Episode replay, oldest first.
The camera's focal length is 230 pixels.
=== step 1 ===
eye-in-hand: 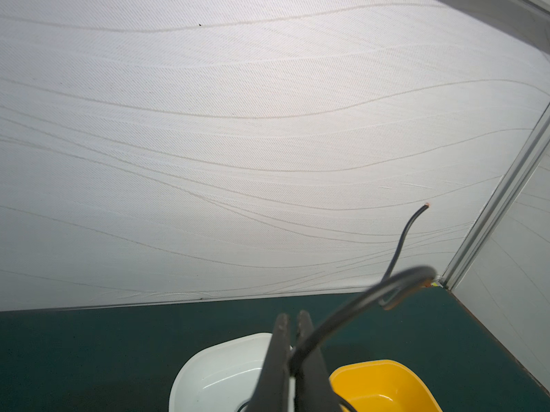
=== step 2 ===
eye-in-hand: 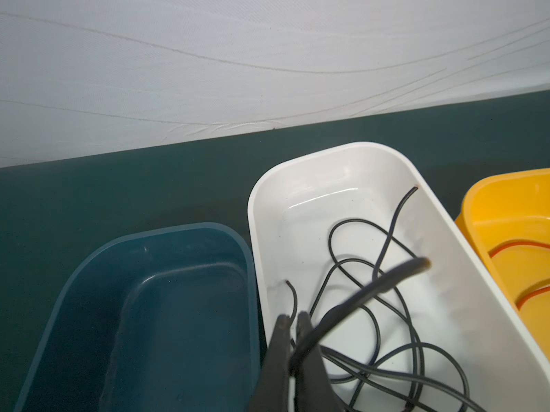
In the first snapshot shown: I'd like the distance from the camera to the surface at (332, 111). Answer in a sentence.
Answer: The surface at (332, 111) sits about 0.353 meters away.
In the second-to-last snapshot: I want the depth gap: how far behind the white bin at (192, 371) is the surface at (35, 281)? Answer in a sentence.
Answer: That's about 0.082 meters.
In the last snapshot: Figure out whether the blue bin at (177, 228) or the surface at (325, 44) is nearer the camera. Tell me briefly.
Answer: the blue bin at (177, 228)
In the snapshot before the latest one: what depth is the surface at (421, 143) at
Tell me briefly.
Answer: Somewhere near 0.416 meters.
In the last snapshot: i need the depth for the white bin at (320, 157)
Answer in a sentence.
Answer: That's 0.239 meters.
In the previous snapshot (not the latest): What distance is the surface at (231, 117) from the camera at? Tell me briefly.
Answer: About 0.329 meters.
